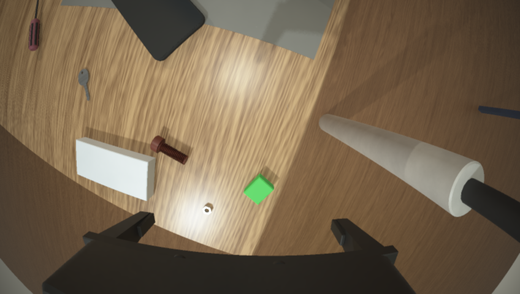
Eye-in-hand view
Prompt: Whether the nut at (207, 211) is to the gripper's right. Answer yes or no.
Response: no

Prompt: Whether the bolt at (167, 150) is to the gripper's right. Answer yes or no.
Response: no

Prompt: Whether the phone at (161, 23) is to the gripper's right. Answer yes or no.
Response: no

